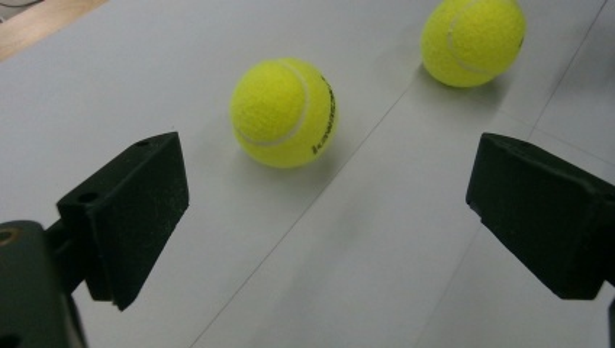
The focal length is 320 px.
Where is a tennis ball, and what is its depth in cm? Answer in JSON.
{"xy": [283, 100], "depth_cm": 16.5}
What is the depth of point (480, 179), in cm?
9.2
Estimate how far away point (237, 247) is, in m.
0.189
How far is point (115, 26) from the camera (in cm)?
29.7
